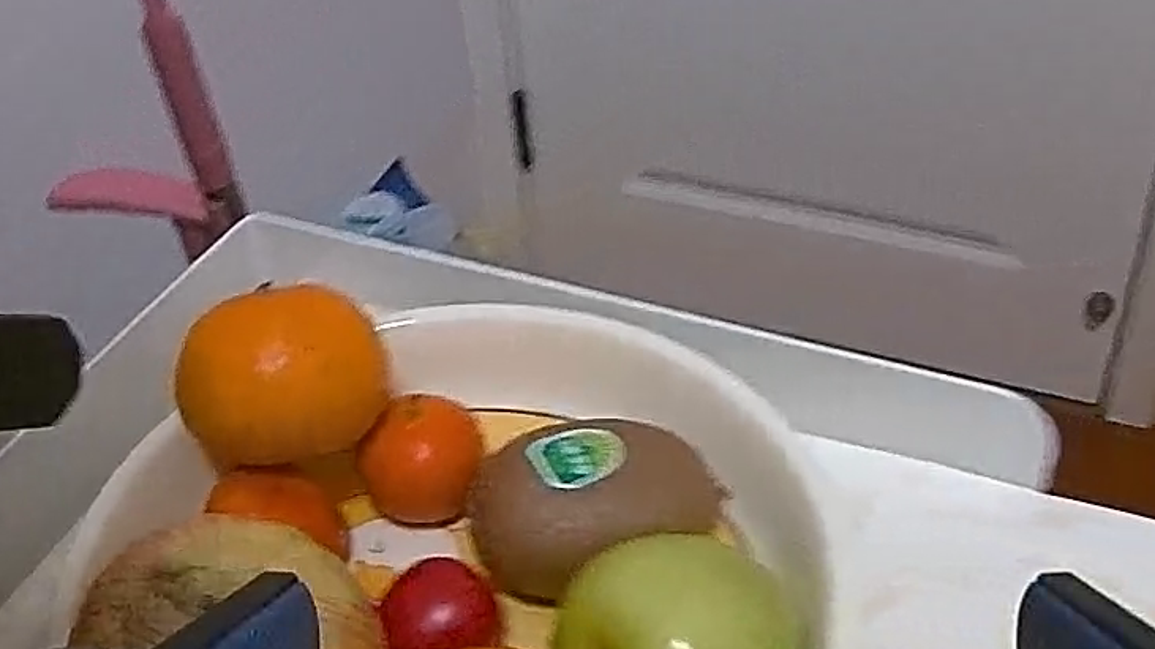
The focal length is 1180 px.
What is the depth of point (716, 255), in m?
1.49
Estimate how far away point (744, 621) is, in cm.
24.6
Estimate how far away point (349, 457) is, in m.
0.33
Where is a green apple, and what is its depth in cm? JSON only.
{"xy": [673, 632], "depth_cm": 24.1}
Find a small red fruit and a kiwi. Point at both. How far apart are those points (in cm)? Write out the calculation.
Small red fruit: at (436, 610), depth ≈ 26.8 cm
Kiwi: at (568, 488), depth ≈ 28.7 cm
Difference in the image plane ≈ 4.0 cm
Depth difference = 28.7 - 26.8 = 1.9 cm
Distance = √(difference in the image plane² + depth difference²) = √(4.0² + 1.9²) = 4.4 cm
